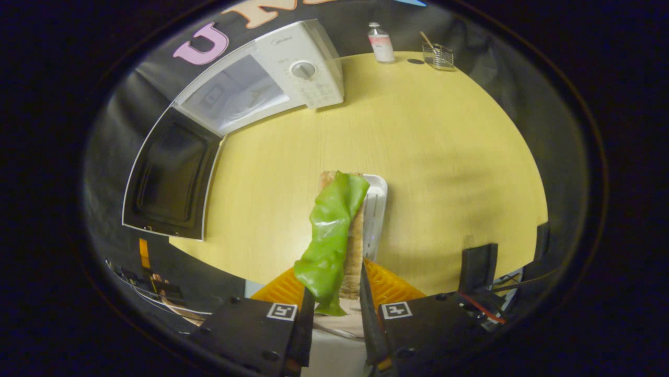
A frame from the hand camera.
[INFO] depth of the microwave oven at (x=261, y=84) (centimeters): 39
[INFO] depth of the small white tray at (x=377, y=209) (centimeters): 22
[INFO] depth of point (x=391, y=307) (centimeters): 6
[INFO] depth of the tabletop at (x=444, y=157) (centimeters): 23
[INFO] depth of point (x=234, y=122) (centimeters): 37
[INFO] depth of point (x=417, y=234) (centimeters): 20
